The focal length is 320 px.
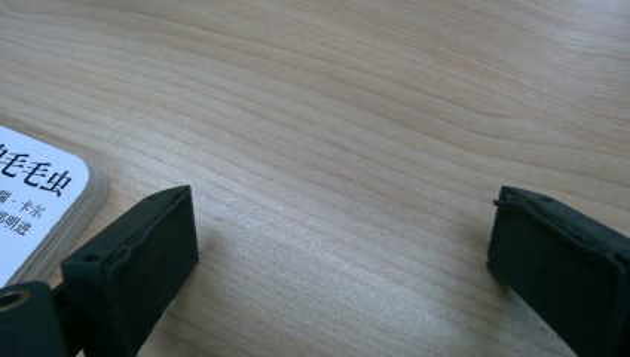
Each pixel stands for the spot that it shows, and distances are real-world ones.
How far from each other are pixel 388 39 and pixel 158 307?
0.131 m

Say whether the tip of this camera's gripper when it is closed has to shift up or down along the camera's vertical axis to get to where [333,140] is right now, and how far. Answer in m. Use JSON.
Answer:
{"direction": "up", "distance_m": 0.020}

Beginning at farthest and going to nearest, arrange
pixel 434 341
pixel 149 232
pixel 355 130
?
pixel 355 130 → pixel 434 341 → pixel 149 232

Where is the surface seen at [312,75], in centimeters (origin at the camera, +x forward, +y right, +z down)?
(13.1, -0.1, -4.2)

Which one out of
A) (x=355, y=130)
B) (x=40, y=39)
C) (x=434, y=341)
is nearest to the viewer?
(x=434, y=341)

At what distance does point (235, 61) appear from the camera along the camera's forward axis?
0.441 ft

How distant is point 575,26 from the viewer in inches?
5.64

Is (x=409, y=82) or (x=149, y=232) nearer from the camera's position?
(x=149, y=232)

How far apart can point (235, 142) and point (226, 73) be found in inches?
1.35

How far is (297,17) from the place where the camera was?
14.7 centimetres

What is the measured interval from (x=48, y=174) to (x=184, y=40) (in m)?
0.077

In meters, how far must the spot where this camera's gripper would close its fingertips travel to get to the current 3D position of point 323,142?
0.021

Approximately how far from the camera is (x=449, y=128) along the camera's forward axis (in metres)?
0.118

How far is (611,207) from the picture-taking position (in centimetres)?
10.3

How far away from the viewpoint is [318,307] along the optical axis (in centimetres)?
9.0

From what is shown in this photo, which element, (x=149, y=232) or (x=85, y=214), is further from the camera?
(x=85, y=214)

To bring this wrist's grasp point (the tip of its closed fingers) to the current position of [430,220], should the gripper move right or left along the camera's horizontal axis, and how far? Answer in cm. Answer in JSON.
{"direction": "right", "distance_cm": 2.8}

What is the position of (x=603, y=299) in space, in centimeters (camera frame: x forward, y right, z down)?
(5.6, 5.1, 2.1)

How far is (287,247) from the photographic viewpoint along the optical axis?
9.8 cm

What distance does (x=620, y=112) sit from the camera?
121 millimetres

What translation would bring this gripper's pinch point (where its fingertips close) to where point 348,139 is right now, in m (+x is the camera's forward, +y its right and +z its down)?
(0.004, 0.003, -0.021)

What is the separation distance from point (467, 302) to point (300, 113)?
82 millimetres

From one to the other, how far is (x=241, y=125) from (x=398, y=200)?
0.204 feet

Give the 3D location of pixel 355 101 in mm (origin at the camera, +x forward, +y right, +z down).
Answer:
(124, 16, -29)

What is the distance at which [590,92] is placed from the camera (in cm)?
12.5

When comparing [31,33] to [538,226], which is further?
[31,33]

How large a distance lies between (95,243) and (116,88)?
0.313 feet
